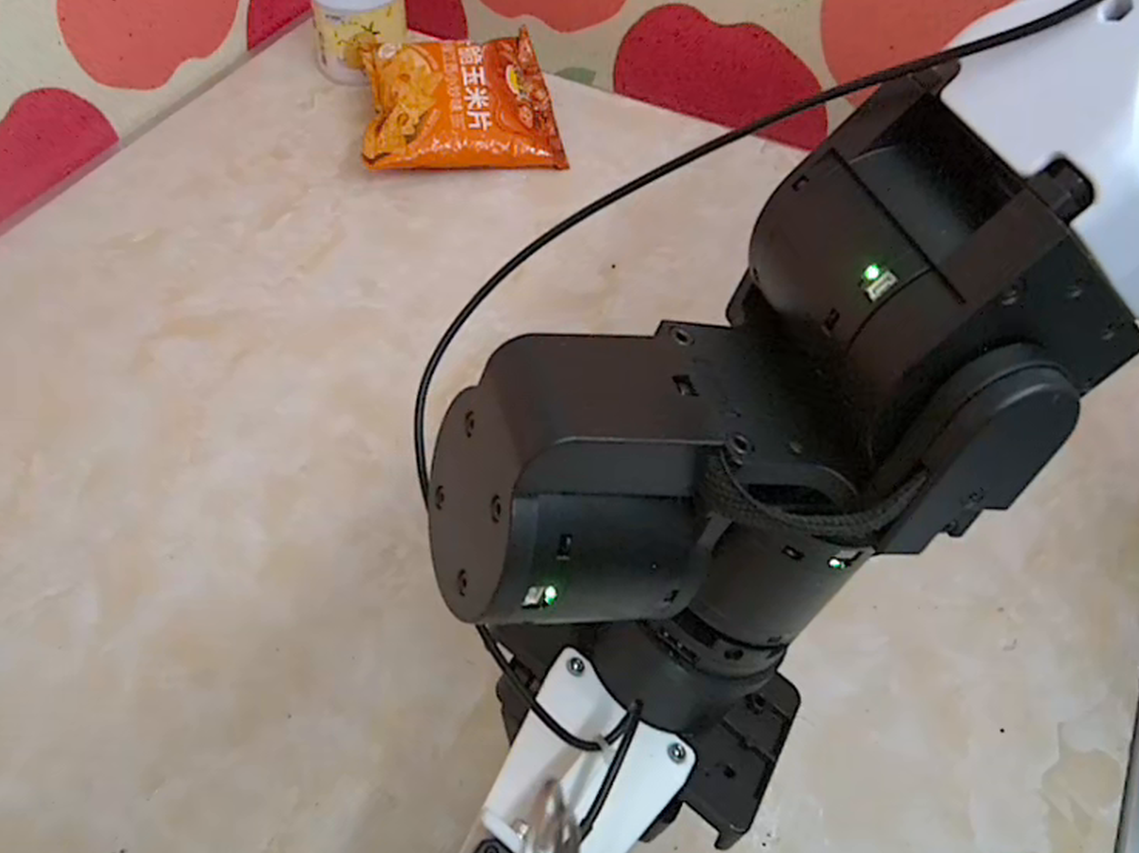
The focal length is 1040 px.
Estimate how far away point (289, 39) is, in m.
0.886
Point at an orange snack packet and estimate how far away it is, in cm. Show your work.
Location: (465, 104)
Endpoints: (375, 101), (550, 101)
Size in the image = 550 - 375 = 175 px
Physical size ≈ 12.7 cm
Distance = focal length * physical size / size in the image = 1040 * 12.7 / 175 = 75.5 cm
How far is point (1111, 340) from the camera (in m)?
0.246
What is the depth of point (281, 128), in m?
0.789
